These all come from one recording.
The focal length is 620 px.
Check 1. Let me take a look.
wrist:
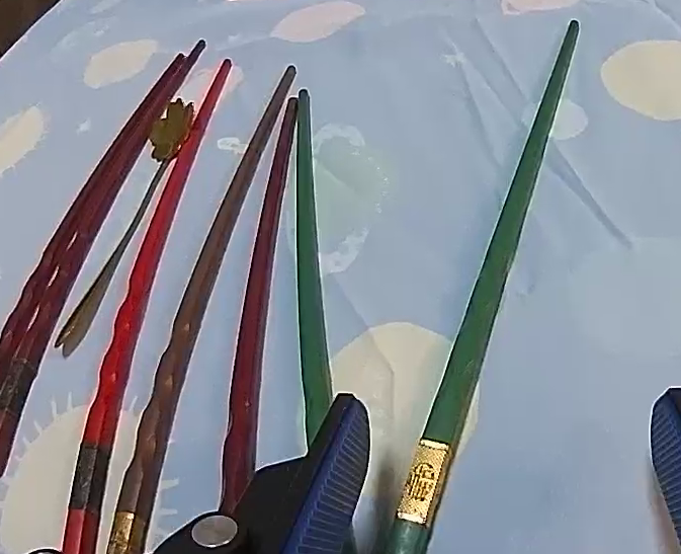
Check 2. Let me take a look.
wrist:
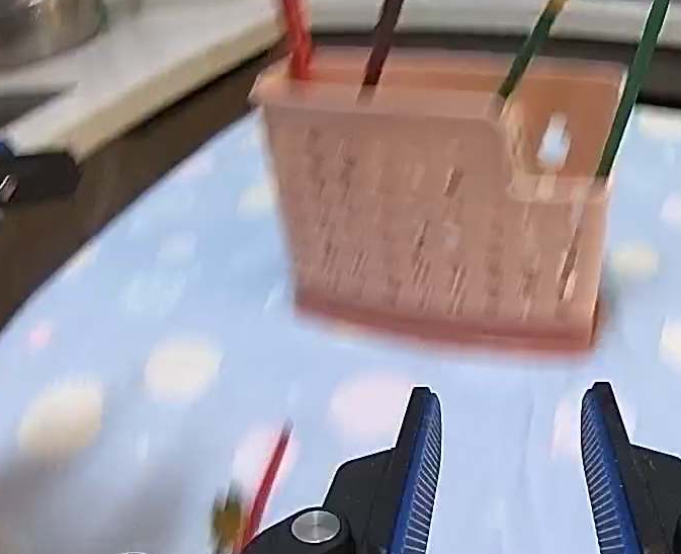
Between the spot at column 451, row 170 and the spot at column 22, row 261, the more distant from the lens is the spot at column 22, row 261.
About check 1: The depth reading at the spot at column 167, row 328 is 19 cm.
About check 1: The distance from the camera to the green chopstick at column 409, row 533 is 13 cm.
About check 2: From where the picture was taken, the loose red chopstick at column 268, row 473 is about 30 cm away.
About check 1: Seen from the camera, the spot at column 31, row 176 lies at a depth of 28 cm.
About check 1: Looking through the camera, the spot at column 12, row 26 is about 59 cm away.
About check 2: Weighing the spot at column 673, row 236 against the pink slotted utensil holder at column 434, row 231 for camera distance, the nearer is the pink slotted utensil holder at column 434, row 231.
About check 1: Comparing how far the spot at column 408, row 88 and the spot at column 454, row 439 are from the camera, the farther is the spot at column 408, row 88.
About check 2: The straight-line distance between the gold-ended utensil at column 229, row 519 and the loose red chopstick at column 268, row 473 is 3 cm.
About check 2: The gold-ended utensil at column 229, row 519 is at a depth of 28 cm.
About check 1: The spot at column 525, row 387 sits 14 cm from the camera.
